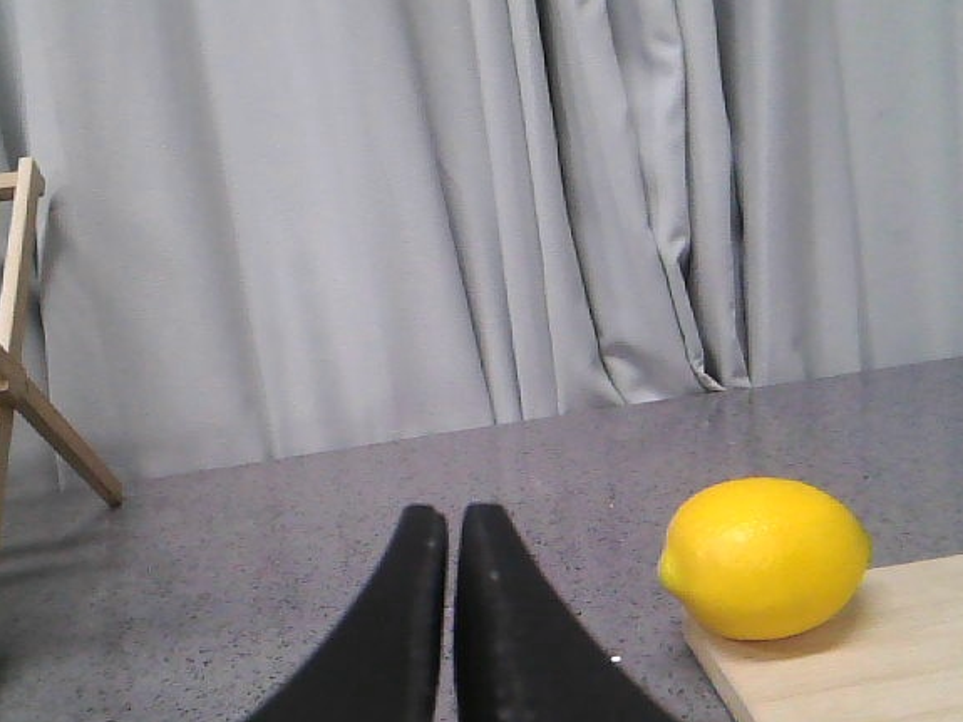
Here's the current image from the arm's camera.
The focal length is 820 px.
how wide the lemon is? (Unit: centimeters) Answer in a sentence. In reality, the lemon is 8.6 centimetres wide.
